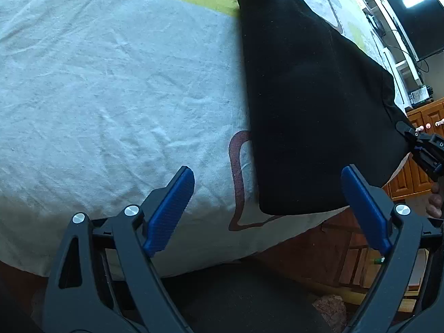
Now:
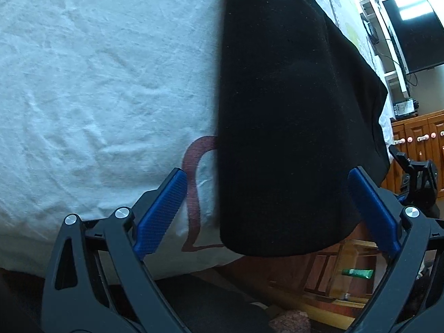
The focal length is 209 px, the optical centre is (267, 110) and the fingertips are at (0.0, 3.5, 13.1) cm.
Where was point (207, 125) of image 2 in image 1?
[242, 122]
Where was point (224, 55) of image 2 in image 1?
[246, 68]
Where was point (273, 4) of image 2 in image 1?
[276, 23]
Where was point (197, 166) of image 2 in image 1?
[239, 153]
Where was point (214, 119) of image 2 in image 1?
[247, 118]
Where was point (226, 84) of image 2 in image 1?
[251, 90]
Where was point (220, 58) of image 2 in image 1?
[244, 71]
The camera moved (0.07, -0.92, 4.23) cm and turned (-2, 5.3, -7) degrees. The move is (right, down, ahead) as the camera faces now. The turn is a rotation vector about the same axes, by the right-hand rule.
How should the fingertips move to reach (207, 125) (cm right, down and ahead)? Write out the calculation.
Same point in image 1: (242, 122)
Lens distortion: small
Without the rotation = (242, 122) rotated by (2, -5.3, 7) degrees = (221, 110)
Parallax in y = 110 - 125 = -15 px
Pixels from centre = 110 - 110 = 0 px
Depth = (focal length * move down - pixels from centre * move ahead) / parallax = (209 * (-0.92) - 0 * 4.23) / (-15) = (-192.28 - 0) / (-15) = -192.28 / (-15) = 12.8 cm
Right of the camera = (x - centre x) * depth / focal length = (207 - 267) * 12.8 / 209 = -3.7 cm
Down from the camera = (y - centre y) * depth / focal length = (125 - 110) * 12.8 / 209 = 0.9 cm
From the fingertips = (right, down, depth) - fingertips = (-3.7, 0.9, 12.8) - (0.0, 3.5, 13.1) = (-3.7, -2.6, -0.3) cm
Between the fingers? no
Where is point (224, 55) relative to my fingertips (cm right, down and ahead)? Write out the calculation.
Same point in image 1: (246, 68)
Lens distortion: small
Without the rotation = (246, 68) rotated by (2, -5.3, 7) degrees = (232, 56)
Parallax in x = 232 - 224 = 8 px, too small to triangulate
Depth: about 14.4 cm
Right of the camera: about -3.1 cm
Down from the camera: about -4.0 cm
From the fingertips = (right, down, depth) - fingertips = (-3.1, -4.0, 14.4) - (0.0, 3.5, 13.1) = (-3.1, -7.5, 1.3) cm
Between the fingers? no
